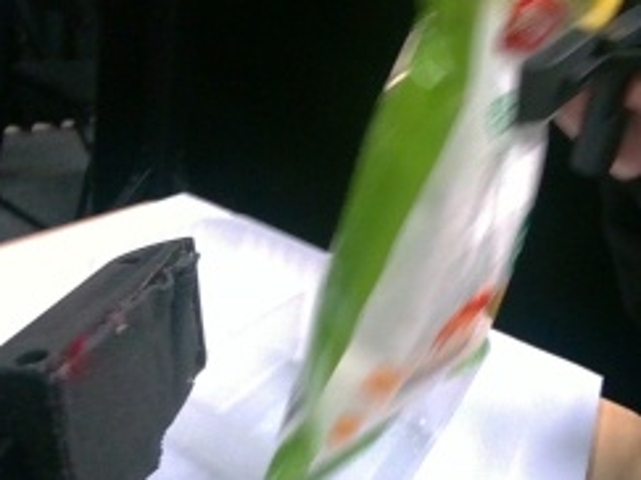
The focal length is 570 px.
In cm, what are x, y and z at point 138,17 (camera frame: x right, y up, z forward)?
(-41.1, 51.3, 139.3)

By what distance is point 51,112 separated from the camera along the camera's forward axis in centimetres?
248.9

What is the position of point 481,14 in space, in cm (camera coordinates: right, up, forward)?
(3.7, 5.1, 12.7)

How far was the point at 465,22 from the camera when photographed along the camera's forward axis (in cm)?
12.8

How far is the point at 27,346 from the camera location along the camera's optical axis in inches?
2.70

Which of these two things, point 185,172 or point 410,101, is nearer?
point 410,101

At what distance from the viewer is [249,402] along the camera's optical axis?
40.0 centimetres

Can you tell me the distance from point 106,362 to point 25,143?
8.339ft

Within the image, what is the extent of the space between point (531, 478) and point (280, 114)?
1.004m

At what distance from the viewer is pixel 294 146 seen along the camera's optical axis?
125.9cm

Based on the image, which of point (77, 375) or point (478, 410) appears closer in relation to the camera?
point (77, 375)

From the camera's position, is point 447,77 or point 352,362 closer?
point 447,77

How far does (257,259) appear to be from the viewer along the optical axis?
45.1 centimetres

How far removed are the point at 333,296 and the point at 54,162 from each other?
230.0cm

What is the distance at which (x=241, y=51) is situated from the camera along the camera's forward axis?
127.4 cm

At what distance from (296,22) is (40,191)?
1235 mm

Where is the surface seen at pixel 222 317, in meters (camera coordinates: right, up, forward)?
(-0.077, -0.063, 0.477)

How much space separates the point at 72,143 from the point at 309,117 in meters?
1.534

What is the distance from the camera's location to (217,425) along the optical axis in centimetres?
32.2

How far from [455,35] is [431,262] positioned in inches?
2.30

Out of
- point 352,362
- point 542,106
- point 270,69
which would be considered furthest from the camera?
point 270,69

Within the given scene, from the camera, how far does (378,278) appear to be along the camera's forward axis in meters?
0.155

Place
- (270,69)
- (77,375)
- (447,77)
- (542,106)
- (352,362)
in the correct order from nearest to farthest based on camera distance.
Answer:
1. (77,375)
2. (447,77)
3. (352,362)
4. (542,106)
5. (270,69)
